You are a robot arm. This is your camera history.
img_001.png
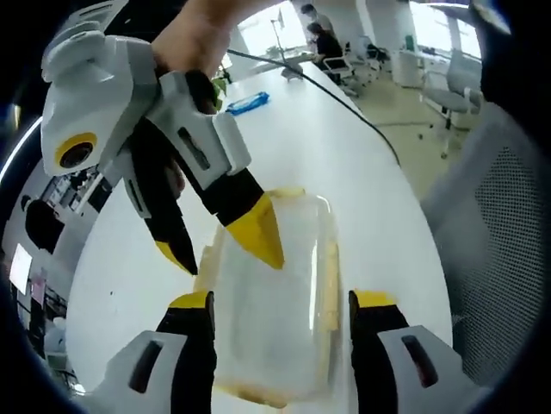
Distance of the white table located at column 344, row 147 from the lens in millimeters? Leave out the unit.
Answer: 314
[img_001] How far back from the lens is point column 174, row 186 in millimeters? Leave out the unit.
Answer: 131
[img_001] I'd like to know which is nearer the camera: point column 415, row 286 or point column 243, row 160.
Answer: point column 243, row 160
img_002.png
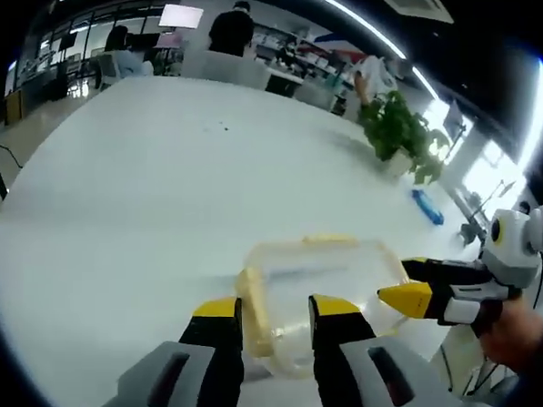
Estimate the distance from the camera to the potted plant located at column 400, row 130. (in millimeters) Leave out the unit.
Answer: 490
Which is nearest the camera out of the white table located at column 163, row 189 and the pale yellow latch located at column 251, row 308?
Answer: pale yellow latch
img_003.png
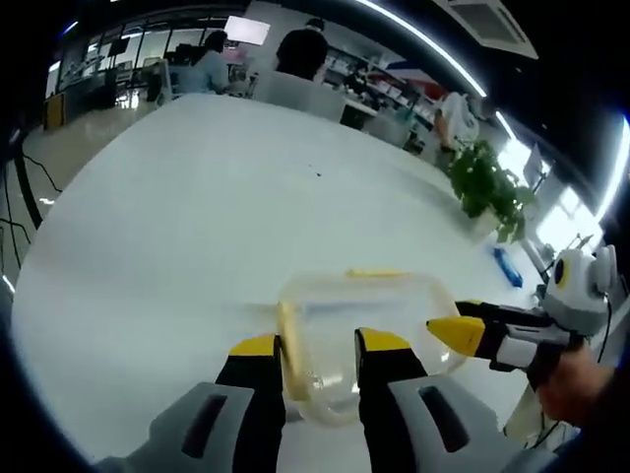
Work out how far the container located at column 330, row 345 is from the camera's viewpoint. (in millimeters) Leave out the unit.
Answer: 172
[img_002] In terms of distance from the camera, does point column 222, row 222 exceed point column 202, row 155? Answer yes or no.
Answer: No.
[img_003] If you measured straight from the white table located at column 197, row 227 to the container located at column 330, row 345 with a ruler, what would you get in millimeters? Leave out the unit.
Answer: 200
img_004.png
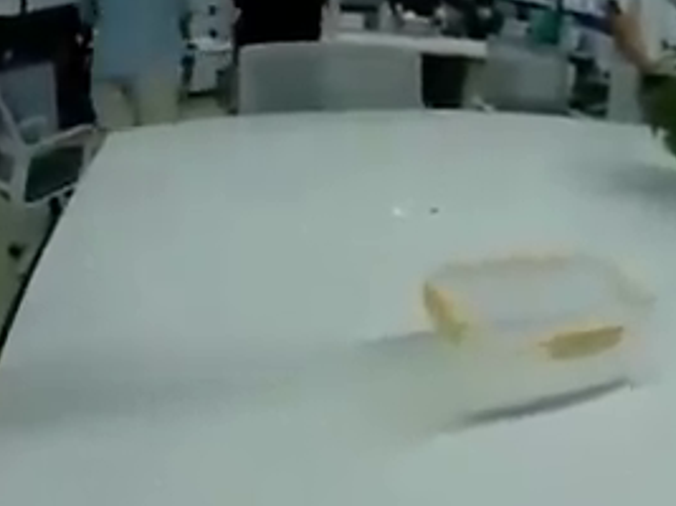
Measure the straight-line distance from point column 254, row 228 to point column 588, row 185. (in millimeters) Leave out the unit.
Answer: 563
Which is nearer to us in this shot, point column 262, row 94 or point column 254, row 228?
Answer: point column 254, row 228
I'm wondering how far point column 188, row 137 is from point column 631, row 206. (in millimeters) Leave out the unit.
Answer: 824
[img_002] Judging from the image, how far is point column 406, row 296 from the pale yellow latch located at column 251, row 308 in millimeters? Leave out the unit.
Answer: 126
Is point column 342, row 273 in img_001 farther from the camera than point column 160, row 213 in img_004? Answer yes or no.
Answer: No.
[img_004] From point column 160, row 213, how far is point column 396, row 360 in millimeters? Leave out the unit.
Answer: 422
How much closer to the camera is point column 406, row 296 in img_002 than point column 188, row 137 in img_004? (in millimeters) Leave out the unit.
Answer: 914
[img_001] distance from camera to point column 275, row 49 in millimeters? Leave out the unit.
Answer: 2803
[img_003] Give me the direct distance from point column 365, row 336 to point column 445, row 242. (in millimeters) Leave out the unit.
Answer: 451
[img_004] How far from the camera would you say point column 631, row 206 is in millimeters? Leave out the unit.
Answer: 777
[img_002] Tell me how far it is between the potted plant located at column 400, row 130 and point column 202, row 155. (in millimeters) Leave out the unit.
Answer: 584
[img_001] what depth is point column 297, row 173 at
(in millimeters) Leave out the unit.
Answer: 303
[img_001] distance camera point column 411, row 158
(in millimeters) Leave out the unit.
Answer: 1275
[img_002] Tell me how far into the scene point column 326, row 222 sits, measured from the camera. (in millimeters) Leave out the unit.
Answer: 312
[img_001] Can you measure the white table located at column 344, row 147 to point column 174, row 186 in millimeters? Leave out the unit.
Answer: 292
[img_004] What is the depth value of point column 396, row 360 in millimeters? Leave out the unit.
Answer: 427
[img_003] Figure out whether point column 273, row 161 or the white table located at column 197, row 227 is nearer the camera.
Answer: white table located at column 197, row 227
